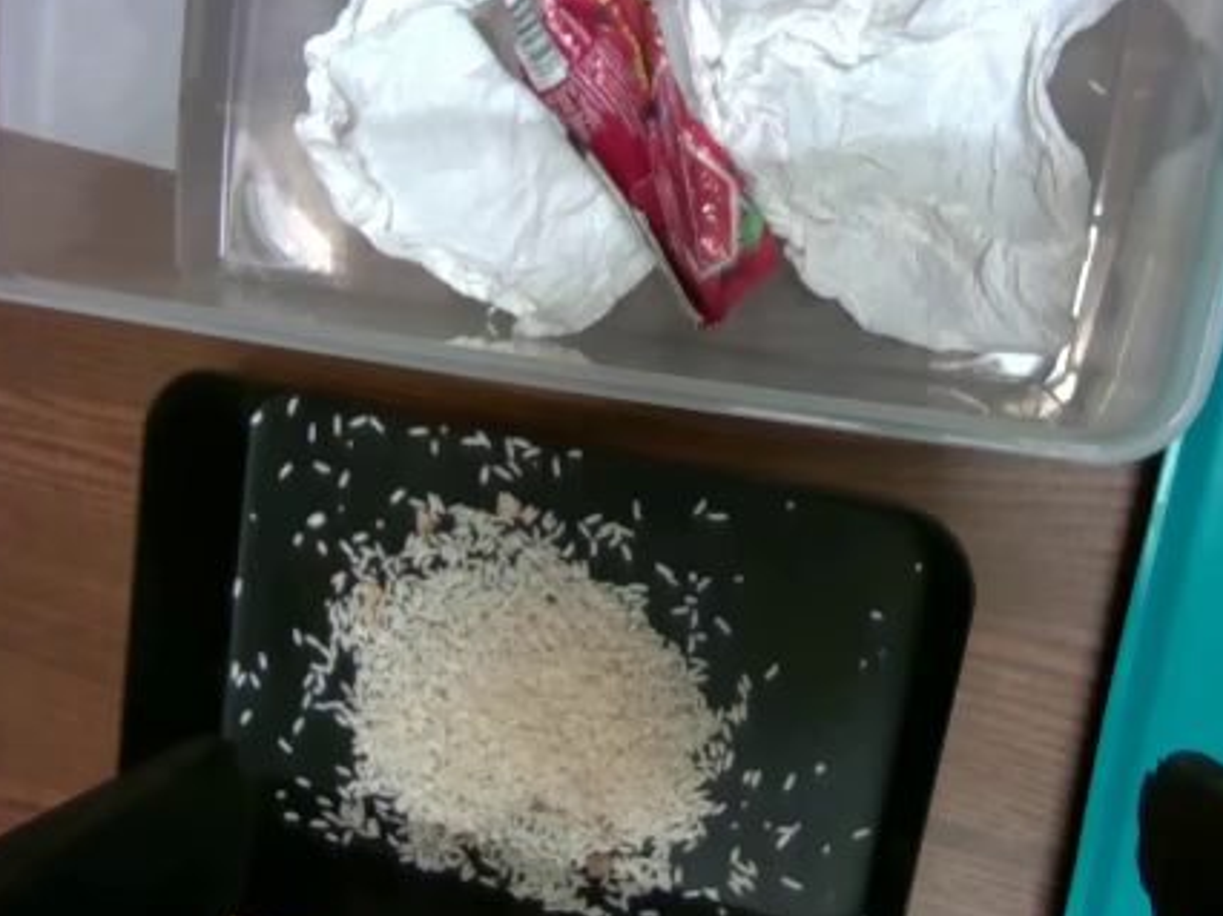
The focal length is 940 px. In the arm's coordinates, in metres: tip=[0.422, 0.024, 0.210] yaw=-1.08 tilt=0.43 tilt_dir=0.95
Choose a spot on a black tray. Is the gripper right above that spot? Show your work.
Black tray: at (833, 558)
Where the gripper would land: (827, 515)
Offset right in the image ~ 0.002 m
Offset up in the image ~ -0.015 m
Image right, in the arm's axes = (cos(yaw), sin(yaw)) = (cos(-1.08), sin(-1.08)) = (0.471, -0.882)
Image up, in the arm's axes = (-sin(yaw), cos(yaw)) = (0.882, 0.471)
Move = offset right * image right + offset up * image up = 0.002 * (0.471, -0.882) + (-0.015) * (0.882, 0.471) = (-0.012, -0.009) m
Goal = tip + move = (0.422, 0.024) + (-0.012, -0.009) = (0.410, 0.015) m
Distance to move = sqrt((-0.012)**2 + (-0.009)**2) = 0.015 m
Lined up (within 0.02 m)? 0.015 < 0.02, so yes
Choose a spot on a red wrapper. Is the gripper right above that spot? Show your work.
Red wrapper: at (587, 27)
Where the gripper would land: (827, 515)
Offset right in the image ~ -0.069 m
Offset up in the image ~ 0.144 m
Image right, in the arm's axes = (cos(yaw), sin(yaw)) = (cos(-1.08), sin(-1.08)) = (0.471, -0.882)
Image up, in the arm's axes = (-sin(yaw), cos(yaw)) = (0.882, 0.471)
Move = offset right * image right + offset up * image up = -0.069 * (0.471, -0.882) + 0.144 * (0.882, 0.471) = (0.095, 0.129) m
Goal = tip + move = (0.422, 0.024) + (0.095, 0.129) = (0.517, 0.153) m
Distance to move = sqrt(0.095**2 + 0.129**2) = 0.160 m
Lined up (within 0.02 m)? 0.160 >= 0.02, so no
